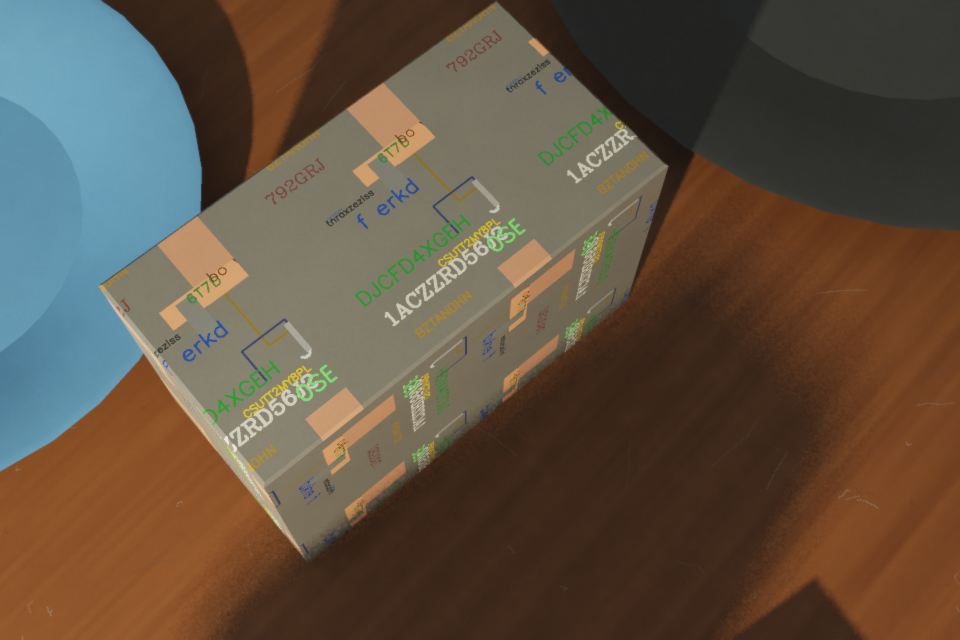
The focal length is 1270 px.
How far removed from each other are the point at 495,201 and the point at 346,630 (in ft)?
0.41

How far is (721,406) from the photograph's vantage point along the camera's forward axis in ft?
1.20

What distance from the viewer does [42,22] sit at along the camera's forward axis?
395mm

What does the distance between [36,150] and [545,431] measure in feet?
0.58

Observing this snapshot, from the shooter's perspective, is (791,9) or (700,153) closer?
(700,153)

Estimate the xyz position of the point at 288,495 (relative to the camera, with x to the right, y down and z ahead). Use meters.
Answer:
(-0.043, 0.040, 0.286)

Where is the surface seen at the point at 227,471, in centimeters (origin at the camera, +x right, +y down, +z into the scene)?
(-7.1, 4.3, 35.7)

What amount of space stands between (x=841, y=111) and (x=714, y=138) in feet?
0.15

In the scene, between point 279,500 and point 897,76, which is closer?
point 279,500

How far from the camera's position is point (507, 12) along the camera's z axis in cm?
31.5

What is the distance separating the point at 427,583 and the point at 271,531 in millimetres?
46

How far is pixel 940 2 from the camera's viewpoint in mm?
414

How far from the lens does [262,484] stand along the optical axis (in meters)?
0.27

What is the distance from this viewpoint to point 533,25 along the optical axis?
1.356ft

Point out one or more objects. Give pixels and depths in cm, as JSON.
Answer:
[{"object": "box", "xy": [395, 274], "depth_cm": 28.8}]

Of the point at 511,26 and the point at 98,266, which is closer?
the point at 511,26

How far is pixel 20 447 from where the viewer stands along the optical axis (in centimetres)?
33.9

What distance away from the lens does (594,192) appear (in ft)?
0.97
